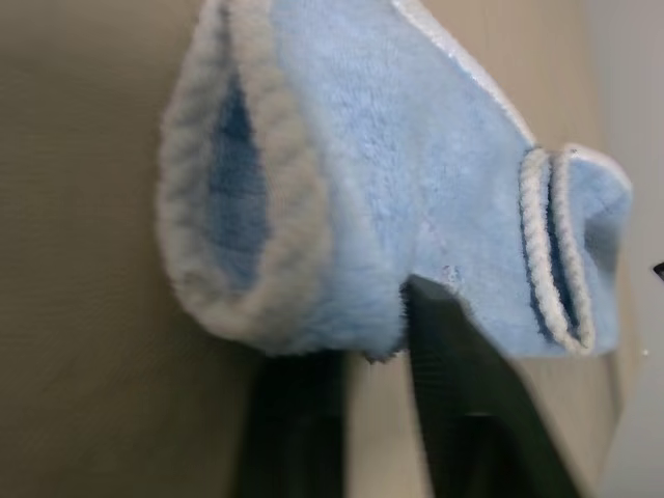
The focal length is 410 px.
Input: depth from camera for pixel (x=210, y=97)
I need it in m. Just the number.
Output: 0.07
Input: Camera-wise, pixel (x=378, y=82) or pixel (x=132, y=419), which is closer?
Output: pixel (x=132, y=419)
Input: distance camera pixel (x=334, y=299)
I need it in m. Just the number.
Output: 0.06
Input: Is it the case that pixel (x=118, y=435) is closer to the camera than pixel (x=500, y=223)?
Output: yes
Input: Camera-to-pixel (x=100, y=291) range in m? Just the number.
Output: 0.06
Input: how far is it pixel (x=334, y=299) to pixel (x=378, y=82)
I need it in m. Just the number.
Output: 0.06
